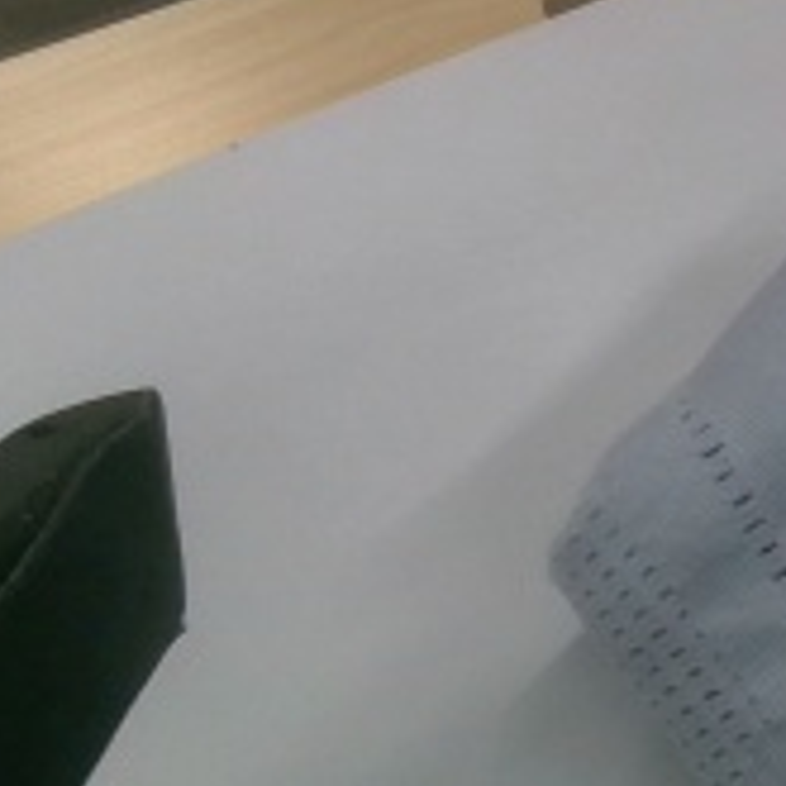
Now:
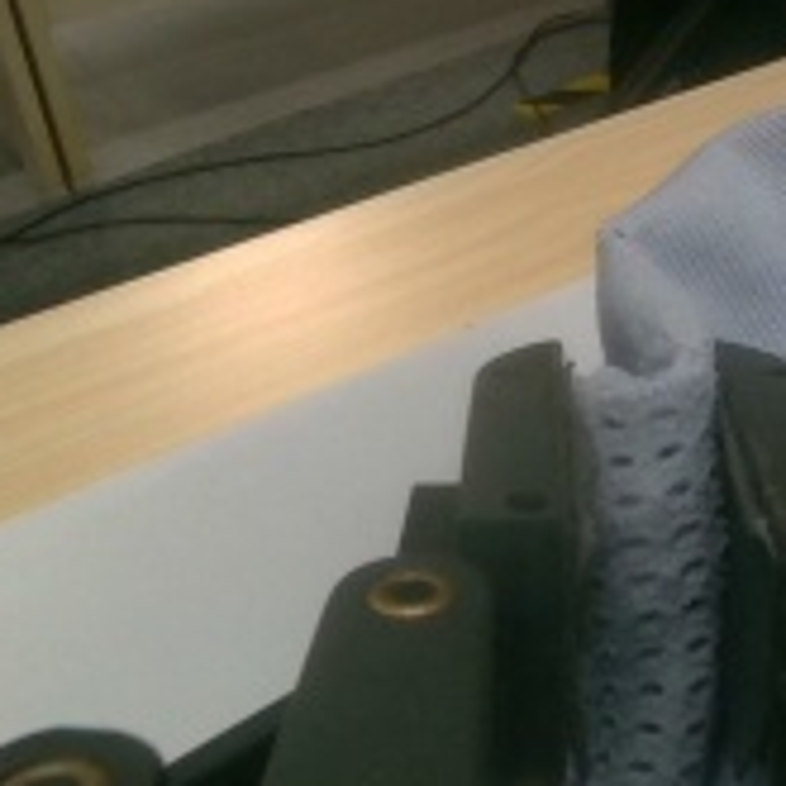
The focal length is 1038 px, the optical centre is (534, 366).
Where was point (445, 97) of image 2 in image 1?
hidden
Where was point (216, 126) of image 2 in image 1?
hidden
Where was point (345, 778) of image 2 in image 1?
on the gripper
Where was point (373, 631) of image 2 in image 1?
on the gripper
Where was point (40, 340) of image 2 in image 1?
out of view
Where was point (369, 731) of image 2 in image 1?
on the gripper
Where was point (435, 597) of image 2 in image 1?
on the gripper
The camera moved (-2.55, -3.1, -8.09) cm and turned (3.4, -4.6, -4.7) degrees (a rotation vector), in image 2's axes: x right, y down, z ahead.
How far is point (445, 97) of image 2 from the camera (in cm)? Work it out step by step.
Same point in image 1: hidden, so can't triangulate
Estimated depth: about 165.9 cm
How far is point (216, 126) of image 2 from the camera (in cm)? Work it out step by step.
Same point in image 1: hidden, so can't triangulate
Estimated depth: about 155.5 cm
